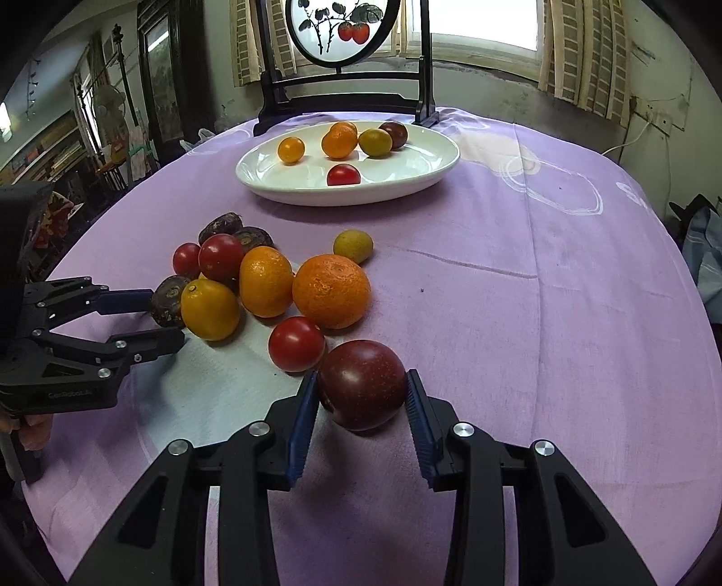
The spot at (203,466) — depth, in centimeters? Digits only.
6.1
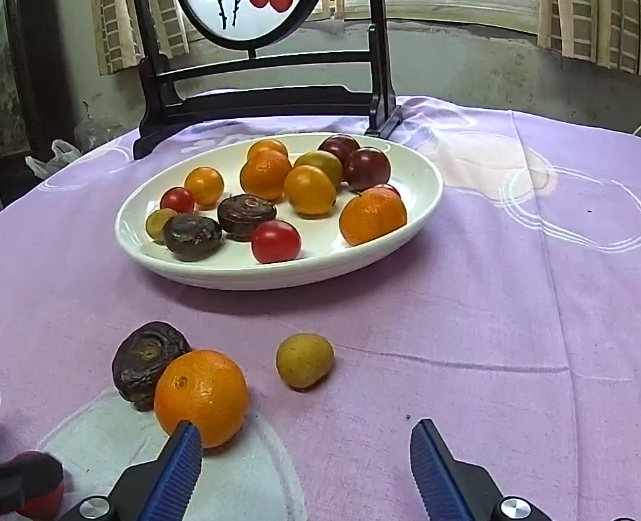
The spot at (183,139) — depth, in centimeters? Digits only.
57.7
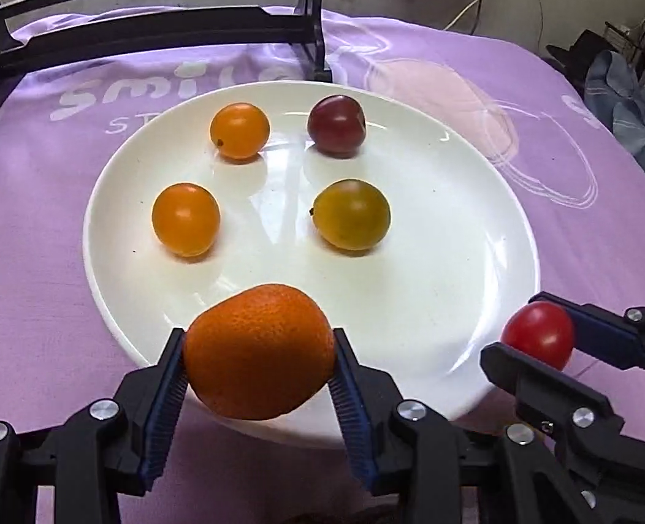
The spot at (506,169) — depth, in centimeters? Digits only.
29.4
